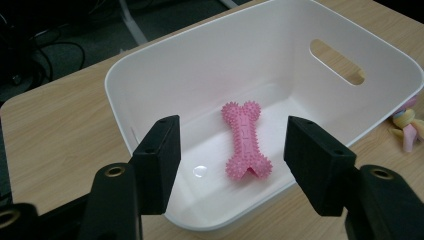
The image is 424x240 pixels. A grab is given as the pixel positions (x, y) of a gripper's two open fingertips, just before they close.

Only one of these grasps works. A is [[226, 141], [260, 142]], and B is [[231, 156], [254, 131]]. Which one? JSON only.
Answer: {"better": "A", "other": "too_narrow"}

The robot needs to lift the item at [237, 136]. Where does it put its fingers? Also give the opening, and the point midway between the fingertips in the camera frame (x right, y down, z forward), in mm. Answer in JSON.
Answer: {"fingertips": [[225, 144], [261, 142]], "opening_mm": 52, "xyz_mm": [45, 33, 311]}

